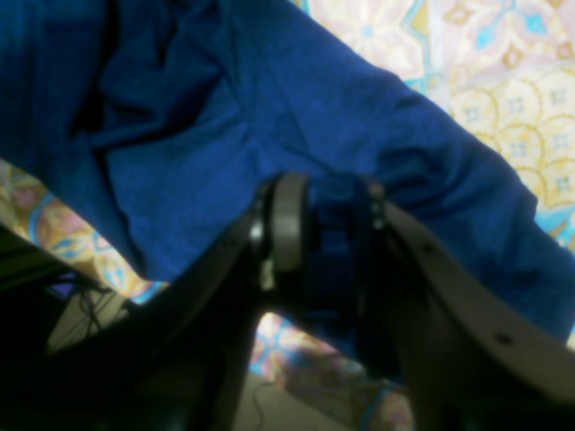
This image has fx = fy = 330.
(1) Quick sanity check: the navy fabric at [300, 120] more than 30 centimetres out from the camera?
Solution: No.
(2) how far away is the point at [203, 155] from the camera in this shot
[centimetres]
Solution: Looks like 18.2 centimetres.
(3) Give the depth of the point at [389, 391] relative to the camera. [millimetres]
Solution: It's 220 millimetres away.
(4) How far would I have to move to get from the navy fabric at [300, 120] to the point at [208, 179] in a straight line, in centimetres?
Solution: Looks like 5.9 centimetres.
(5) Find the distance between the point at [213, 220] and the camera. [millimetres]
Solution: Somewhere near 177 millimetres.
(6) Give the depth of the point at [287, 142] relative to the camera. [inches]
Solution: Somewhere near 7.1 inches.
